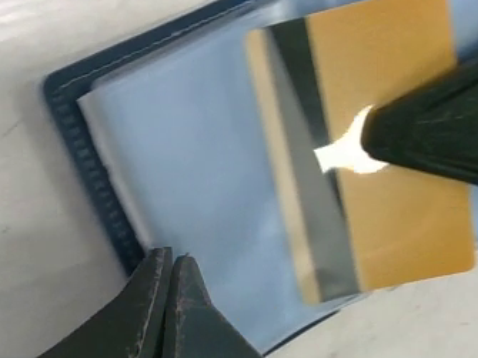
Input: How far must the arm move sideways so the gripper is aligned with the tan-gold credit card at 370,224 (cm)?
Output: My estimate is 5.6 centimetres right.
Input: What's the approach distance from the fingertips to the tan-gold credit card at 370,224 (cm)?
Output: 1.6 centimetres in the pointing direction.
